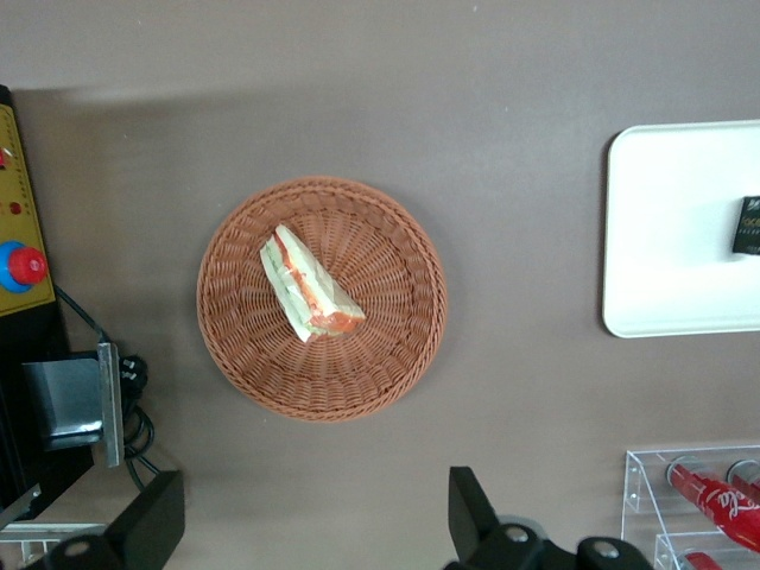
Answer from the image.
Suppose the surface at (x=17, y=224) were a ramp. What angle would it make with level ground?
89 deg
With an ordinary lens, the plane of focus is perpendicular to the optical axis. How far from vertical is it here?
80 deg
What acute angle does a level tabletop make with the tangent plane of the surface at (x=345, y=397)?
51 deg
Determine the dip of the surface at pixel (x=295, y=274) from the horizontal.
41 deg
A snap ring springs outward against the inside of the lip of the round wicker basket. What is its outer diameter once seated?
27.5 cm
